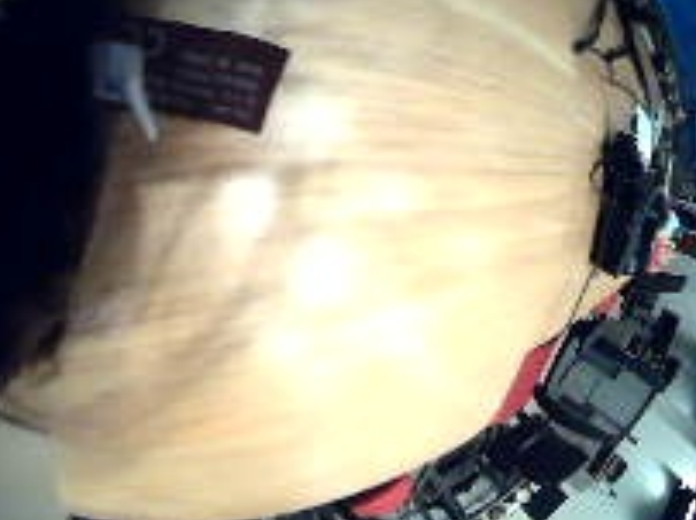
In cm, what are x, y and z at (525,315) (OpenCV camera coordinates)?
(13.1, 4.1, 16.7)

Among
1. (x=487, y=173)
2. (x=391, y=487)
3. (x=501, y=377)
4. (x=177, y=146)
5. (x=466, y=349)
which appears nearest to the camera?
(x=177, y=146)

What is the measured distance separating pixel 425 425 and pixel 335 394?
0.322ft

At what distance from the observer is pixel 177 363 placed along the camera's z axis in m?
0.08

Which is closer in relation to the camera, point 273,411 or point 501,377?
point 273,411

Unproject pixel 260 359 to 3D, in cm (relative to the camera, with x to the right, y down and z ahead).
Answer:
(-3.5, 4.0, 9.6)

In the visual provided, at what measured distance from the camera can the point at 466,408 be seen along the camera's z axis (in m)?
0.19

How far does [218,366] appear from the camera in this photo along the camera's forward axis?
0.294ft

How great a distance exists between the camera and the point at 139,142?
0.184ft

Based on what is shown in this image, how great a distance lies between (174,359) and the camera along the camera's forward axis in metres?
0.08

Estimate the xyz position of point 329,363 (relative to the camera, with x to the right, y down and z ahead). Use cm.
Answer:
(-0.8, 4.5, 10.9)

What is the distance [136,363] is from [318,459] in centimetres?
12.2

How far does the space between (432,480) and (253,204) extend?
3.15 metres

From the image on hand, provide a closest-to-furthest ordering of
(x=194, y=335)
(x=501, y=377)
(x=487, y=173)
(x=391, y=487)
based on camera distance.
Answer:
(x=194, y=335), (x=487, y=173), (x=501, y=377), (x=391, y=487)

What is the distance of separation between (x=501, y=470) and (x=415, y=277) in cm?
293.0

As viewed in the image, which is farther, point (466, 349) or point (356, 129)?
point (466, 349)

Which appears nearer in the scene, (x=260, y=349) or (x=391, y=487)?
(x=260, y=349)

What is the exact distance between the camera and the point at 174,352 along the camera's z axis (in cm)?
8.1

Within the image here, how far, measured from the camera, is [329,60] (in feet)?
0.22

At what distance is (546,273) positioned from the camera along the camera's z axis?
160 mm

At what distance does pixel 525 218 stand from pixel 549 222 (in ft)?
0.11

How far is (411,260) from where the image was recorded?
10.6cm

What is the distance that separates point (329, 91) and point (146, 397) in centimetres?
13.6
